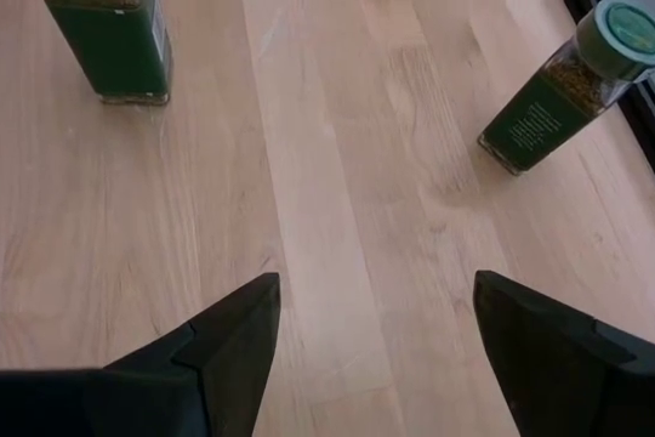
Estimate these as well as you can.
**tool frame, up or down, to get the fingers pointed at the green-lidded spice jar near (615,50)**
It's up.

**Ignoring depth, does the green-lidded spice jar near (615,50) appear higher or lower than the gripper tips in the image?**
In the image, the green-lidded spice jar near (615,50) appears higher than the gripper tips.

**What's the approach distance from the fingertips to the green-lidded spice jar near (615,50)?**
The green-lidded spice jar near (615,50): 10.7 cm.

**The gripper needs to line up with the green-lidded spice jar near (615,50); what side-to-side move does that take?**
12.2 cm to the right, more or less.

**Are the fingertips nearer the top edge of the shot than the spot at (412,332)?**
Yes.

